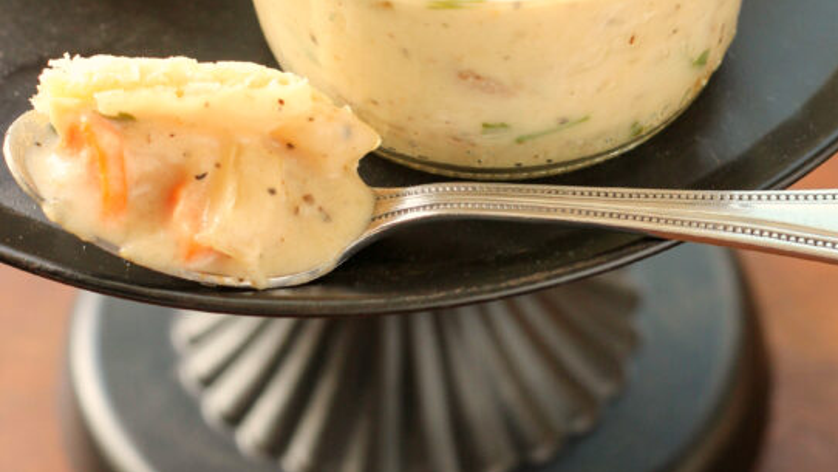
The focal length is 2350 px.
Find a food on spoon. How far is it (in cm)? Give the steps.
Pixel: (201, 164)
Edge pixels: (37, 143), (371, 201)
Apparent size = √((371 − 37)² + (201 − 143)²) = 339 px
Actual size ≈ 4.9 cm
Distance from the camera = focal length × actual size ÷ apparent size = 2350 × 4.9 ÷ 339 = 34.0 cm
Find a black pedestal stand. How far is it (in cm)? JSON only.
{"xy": [421, 457], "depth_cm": 47.7}
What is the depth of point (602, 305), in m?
0.50
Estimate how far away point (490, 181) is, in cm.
35.8
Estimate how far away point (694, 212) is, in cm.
34.2
